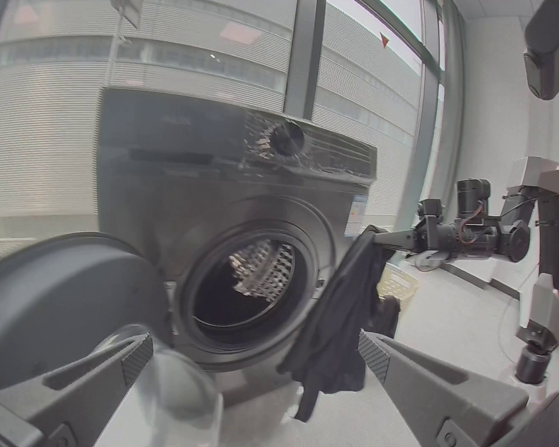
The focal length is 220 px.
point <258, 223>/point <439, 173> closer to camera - Point <258, 223>
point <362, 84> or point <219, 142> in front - Point <219, 142>
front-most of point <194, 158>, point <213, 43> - Point <194, 158>
